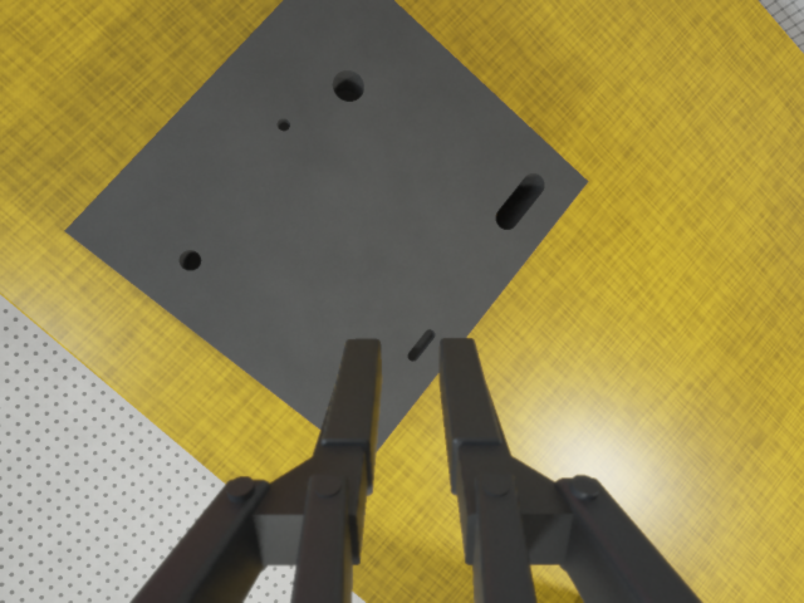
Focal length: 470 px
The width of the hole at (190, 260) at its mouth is 0.01 m.
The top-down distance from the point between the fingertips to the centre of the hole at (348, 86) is 0.14 m.
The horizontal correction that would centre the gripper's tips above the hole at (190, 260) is 0.10 m.
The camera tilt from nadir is 10 degrees.
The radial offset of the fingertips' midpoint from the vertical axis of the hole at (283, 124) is 0.13 m.
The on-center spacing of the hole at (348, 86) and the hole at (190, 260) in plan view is 0.13 m.
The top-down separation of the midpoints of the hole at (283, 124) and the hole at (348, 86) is 0.04 m.
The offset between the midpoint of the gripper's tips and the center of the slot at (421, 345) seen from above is 0.03 m.
